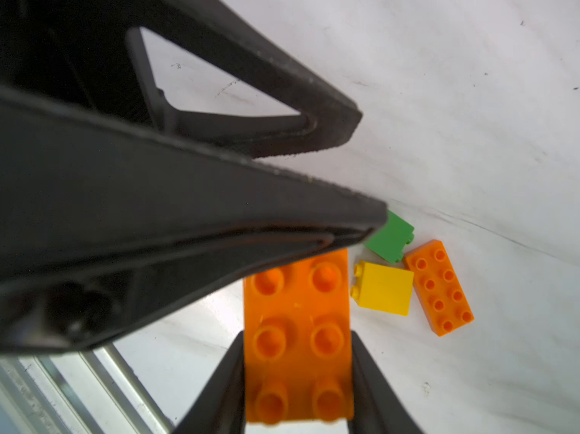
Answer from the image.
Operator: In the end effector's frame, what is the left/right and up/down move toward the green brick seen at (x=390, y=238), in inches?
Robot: 2.8 inches right and 0.8 inches down.
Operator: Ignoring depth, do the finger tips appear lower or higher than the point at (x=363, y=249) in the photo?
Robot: Lower.
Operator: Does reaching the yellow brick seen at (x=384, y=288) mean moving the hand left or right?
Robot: Right.
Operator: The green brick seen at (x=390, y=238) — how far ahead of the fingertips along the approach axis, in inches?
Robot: 4.0 inches.
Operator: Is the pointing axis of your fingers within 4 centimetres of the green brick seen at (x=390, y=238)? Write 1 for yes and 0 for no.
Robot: 0
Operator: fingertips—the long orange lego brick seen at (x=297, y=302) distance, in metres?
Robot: 0.027 metres.
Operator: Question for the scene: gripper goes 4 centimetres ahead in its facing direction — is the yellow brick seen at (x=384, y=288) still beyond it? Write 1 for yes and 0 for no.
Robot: 1
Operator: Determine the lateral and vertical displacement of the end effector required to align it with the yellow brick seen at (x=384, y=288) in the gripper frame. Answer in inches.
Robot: 2.6 inches right and 2.0 inches down.
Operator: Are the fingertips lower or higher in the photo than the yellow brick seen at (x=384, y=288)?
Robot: Lower.
